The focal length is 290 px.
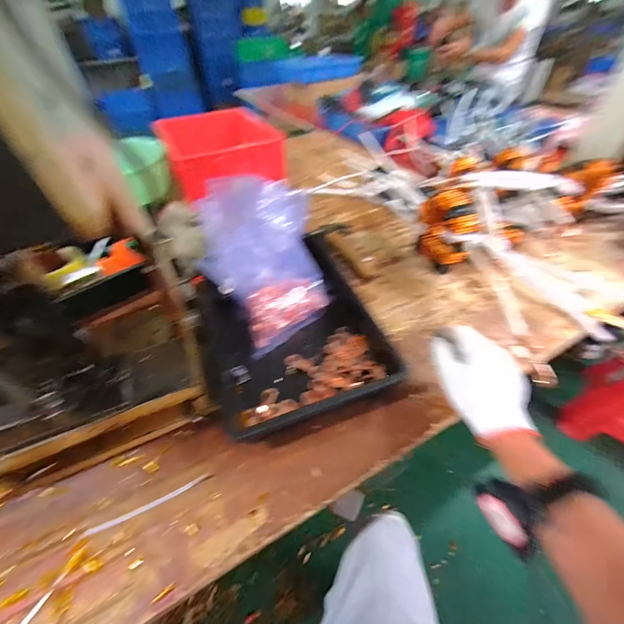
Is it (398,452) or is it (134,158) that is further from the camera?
(134,158)

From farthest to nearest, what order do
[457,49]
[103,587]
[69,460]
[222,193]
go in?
[457,49] > [222,193] > [69,460] > [103,587]

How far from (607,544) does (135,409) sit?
1.527 feet

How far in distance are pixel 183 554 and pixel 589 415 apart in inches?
54.50

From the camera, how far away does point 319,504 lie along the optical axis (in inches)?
13.48

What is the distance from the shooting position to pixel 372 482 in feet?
3.193

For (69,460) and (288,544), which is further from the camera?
(288,544)

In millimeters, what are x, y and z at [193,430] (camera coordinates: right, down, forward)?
(-165, 164, 399)

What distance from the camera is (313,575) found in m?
0.839

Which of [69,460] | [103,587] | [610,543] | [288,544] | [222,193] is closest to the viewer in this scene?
[610,543]

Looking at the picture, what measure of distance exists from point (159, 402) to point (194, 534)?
5.95 inches

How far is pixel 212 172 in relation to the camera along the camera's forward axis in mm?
739

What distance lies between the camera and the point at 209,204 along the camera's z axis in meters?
0.500

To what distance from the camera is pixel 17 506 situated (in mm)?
343

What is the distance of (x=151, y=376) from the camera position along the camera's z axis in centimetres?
36.5

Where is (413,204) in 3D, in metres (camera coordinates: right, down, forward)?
(0.242, -0.258, 0.688)

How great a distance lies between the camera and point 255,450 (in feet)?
1.251

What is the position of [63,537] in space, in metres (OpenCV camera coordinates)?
(-0.280, 0.254, 0.323)

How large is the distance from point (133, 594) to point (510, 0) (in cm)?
290.3

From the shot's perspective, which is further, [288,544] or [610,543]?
[288,544]

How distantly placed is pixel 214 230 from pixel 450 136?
0.931m

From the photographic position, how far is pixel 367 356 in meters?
0.459

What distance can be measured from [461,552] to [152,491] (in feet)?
3.142
